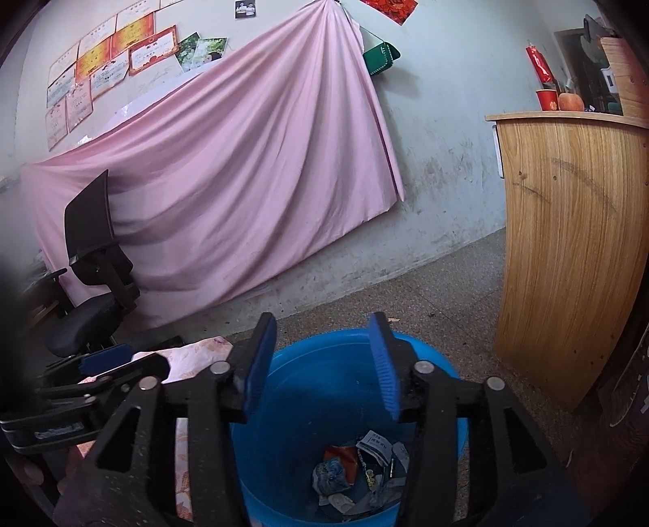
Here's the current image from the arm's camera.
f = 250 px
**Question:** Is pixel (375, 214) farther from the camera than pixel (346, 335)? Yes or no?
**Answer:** yes

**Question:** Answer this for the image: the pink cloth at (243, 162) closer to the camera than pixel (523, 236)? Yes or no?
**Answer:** no

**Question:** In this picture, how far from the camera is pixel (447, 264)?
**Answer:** I'd say 1242mm.

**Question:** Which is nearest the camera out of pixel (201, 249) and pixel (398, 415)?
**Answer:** It's pixel (398, 415).

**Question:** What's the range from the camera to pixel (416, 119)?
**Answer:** Around 1058mm.

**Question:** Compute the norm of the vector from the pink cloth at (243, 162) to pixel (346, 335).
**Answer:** The distance is about 848mm.

